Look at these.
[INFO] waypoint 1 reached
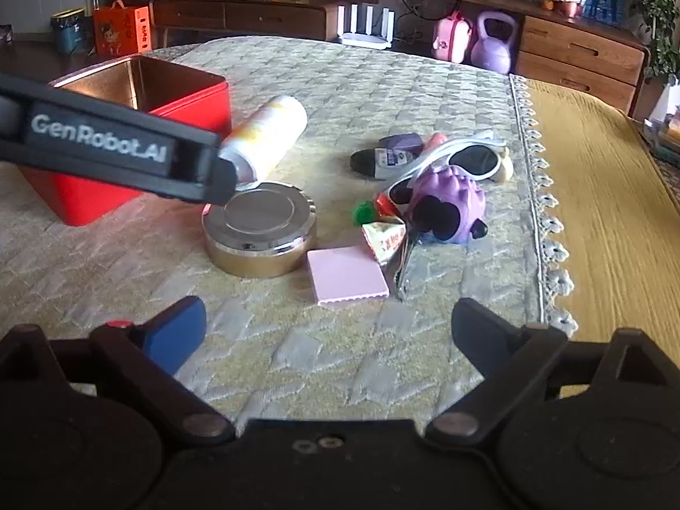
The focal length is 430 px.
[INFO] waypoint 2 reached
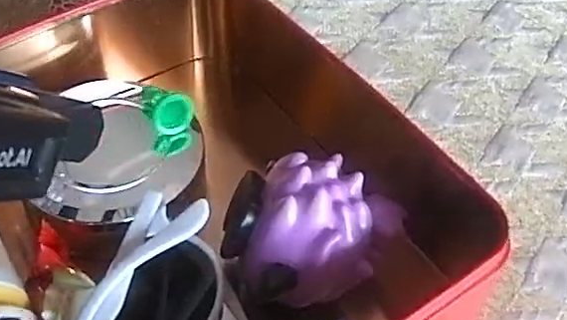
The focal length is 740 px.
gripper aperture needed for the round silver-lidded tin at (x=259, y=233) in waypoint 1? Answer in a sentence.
The round silver-lidded tin at (x=259, y=233) in waypoint 1 has a width of 6.9 centimeters.
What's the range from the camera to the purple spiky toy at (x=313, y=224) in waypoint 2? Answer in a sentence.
In camera coordinates, the purple spiky toy at (x=313, y=224) in waypoint 2 has a depth of 23.0 centimeters.
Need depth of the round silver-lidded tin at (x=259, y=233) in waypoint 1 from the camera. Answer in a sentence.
The round silver-lidded tin at (x=259, y=233) in waypoint 1 is at a depth of 25.9 centimeters.
